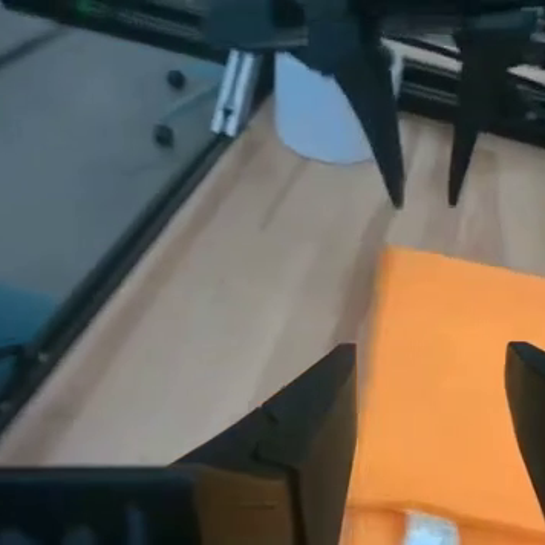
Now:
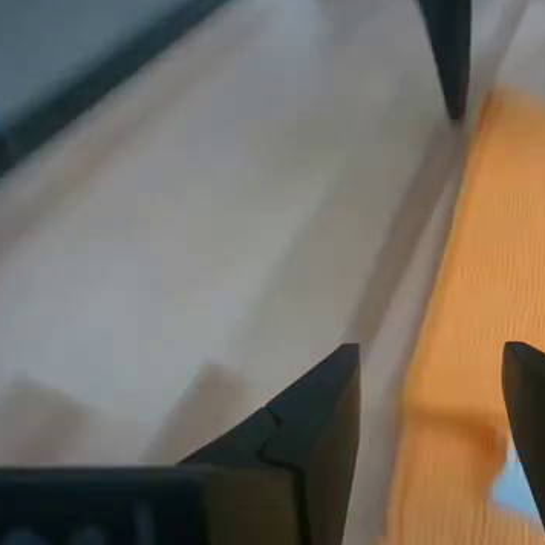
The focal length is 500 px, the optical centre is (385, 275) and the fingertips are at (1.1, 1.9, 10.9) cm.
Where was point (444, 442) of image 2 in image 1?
[375, 527]
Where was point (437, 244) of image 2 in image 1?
[364, 351]
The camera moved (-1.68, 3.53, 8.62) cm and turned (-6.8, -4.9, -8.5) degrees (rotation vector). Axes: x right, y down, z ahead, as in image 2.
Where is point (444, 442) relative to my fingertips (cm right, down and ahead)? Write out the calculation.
Same point in image 1: (375, 527)
Lens distortion: small
With the camera's turn undone = (375, 527) rotated by (6.8, 4.9, 8.5) degrees = (386, 456)
Shift in x = 386 - 444 = -58 px
Pixels from centre = 386 - 385 = 1 px
Depth = (focal length * move right - pixels from centre * move ahead) / shift = (500 * (-1.68) - 1 * 8.62) / (-58) = (-840 - 8.62) / (-58) = -848.62 / (-58) = 14.6 cm
Right of the camera = (x - centre x) * depth / focal length = (444 - 385) * 14.6 / 500 = 1.7 cm
Down from the camera = (y - centre y) * depth / focal length = (442 - 275) * 14.6 / 500 = 4.9 cm
Offset = (right, down, depth) - fingertips = (1.7, 4.9, 14.6) - (1.1, 1.9, 10.9) = (0.6, 3.0, 3.7) cm
Between the fingers? no
